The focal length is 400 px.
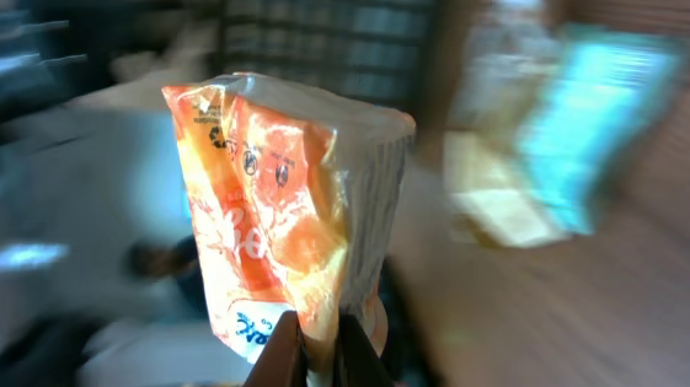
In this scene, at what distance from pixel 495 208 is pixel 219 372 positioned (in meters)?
0.324

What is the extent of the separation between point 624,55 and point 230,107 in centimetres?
24.3

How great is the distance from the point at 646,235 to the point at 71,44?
38.9cm

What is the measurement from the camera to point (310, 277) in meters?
0.082

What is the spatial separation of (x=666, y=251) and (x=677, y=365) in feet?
0.195

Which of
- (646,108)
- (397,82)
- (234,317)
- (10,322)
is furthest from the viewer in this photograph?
(397,82)

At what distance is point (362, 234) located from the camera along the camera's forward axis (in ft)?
0.277

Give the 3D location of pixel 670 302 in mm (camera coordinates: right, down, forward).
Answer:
(175, 59, 220)

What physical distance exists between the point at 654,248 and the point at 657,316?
0.122ft

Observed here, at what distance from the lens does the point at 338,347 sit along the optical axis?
0.259ft

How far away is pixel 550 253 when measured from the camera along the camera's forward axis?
0.299 m

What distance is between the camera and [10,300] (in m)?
0.392

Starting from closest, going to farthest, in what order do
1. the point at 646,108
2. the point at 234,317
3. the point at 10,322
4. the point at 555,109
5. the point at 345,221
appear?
the point at 345,221 → the point at 234,317 → the point at 646,108 → the point at 555,109 → the point at 10,322

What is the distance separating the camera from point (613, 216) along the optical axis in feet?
0.832

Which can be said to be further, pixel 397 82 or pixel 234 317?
pixel 397 82

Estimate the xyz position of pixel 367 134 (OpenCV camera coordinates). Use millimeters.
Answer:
(4, -12, 80)

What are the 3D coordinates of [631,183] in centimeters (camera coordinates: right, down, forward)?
(17.2, -0.6, 24.4)

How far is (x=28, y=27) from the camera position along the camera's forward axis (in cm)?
24.1

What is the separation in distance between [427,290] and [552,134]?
25.1 cm

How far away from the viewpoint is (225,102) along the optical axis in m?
0.091

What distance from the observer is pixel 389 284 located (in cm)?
54.7

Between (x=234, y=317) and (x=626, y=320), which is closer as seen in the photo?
(x=234, y=317)
